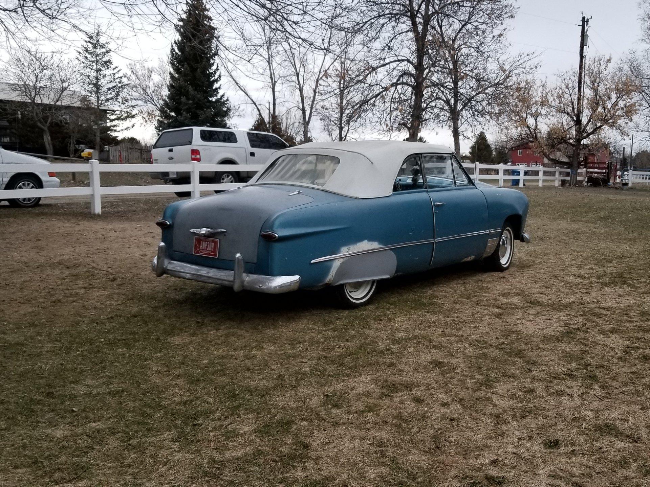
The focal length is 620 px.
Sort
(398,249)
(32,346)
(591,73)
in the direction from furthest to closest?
(591,73), (398,249), (32,346)

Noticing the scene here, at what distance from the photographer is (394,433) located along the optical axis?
3.08 metres

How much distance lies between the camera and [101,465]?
110 inches

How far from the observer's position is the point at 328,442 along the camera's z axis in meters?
2.99

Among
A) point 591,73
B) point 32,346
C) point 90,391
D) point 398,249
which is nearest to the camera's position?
point 90,391

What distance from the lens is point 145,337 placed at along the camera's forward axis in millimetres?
4653

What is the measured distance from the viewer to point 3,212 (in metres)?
11.7

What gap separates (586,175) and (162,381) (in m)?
38.0

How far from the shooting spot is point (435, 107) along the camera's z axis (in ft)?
68.9

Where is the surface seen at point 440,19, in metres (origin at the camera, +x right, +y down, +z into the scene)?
(3.69, -7.14, 19.59)

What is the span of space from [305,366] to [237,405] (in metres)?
0.70

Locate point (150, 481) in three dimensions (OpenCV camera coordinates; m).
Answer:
(-0.73, 1.00, 2.66)

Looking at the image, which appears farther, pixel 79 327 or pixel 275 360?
pixel 79 327

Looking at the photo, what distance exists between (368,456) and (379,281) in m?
3.66

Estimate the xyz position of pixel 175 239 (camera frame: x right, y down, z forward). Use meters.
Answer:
(-1.25, -0.03, 5.32)

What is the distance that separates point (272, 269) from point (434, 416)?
185 cm

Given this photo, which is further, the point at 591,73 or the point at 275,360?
the point at 591,73

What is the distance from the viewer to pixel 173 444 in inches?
118

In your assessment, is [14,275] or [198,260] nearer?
[198,260]

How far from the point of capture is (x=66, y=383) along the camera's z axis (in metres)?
3.76

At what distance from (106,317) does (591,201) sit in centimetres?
1460

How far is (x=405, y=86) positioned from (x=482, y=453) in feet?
60.4

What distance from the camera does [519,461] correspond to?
2.76 metres
